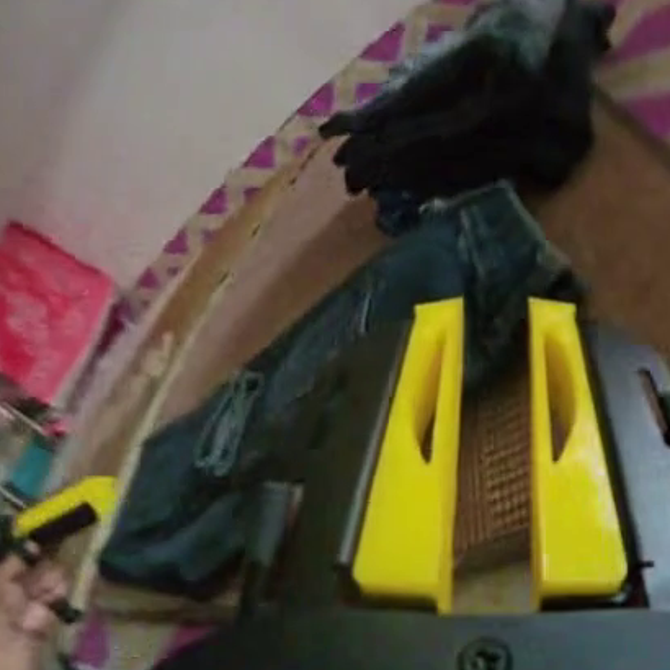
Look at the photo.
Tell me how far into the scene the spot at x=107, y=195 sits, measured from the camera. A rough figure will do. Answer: 9 ft.
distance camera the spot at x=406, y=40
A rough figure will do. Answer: 6 ft.
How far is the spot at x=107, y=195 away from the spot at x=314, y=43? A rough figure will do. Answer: 5 ft.
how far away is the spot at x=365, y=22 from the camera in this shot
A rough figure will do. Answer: 6 ft.
